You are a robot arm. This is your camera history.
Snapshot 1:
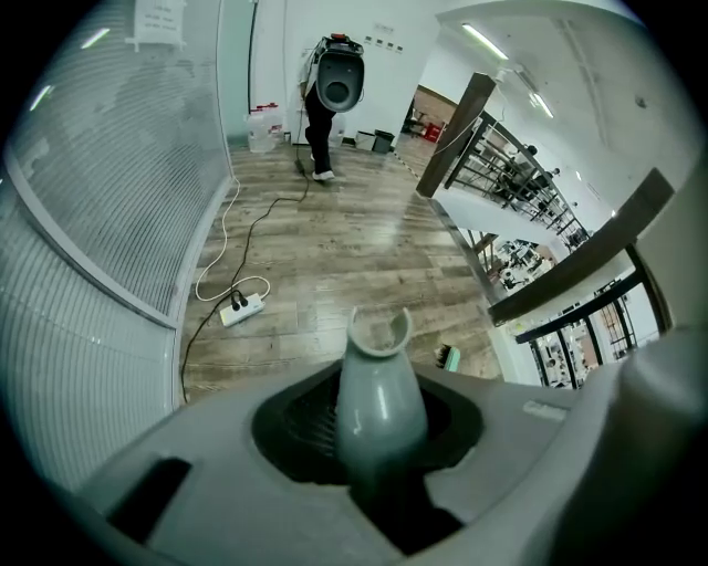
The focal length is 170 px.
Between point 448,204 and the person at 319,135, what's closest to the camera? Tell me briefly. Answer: It looks like the person at 319,135 is nearer.
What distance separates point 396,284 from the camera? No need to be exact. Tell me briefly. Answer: It's 3 feet away.
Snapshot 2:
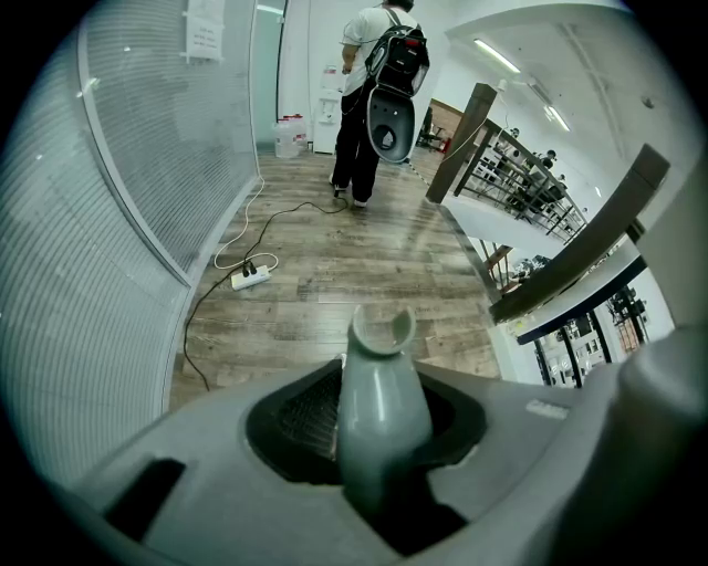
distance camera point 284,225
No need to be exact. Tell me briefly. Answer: The depth is 4 feet.
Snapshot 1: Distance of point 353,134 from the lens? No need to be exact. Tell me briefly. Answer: 7 feet.
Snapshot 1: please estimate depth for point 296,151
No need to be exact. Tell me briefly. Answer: 5 feet from the camera.
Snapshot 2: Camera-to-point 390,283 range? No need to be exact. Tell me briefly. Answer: I'd estimate 3 feet.
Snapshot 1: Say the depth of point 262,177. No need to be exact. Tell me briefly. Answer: About 4 feet.
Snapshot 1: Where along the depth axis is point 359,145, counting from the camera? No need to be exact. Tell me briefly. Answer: It's about 7 feet away.
